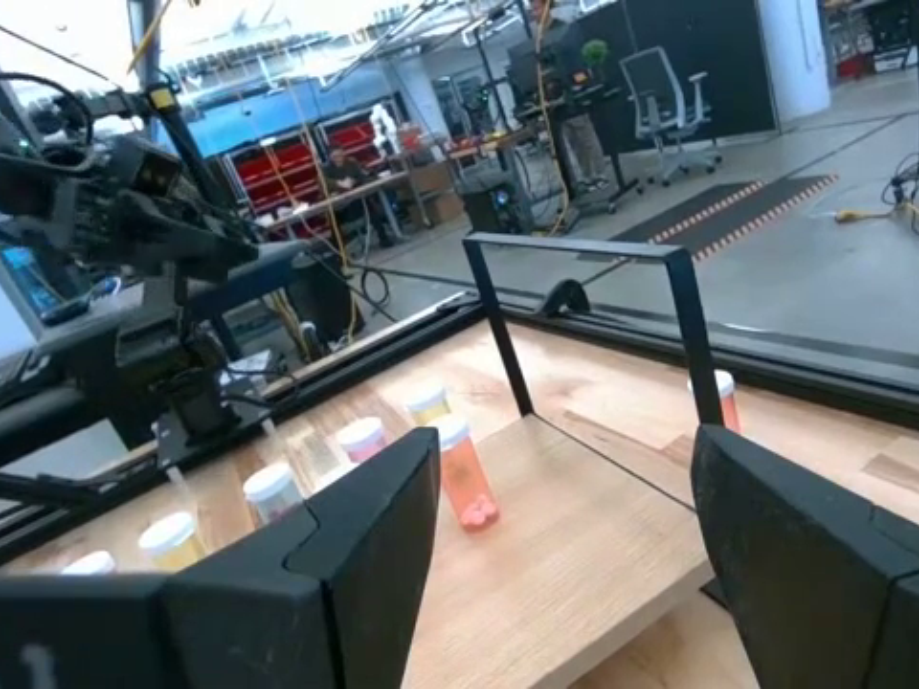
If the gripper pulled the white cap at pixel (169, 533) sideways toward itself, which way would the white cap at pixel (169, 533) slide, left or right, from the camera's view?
Right.

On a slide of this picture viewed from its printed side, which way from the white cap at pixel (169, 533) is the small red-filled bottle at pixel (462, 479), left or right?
Right.

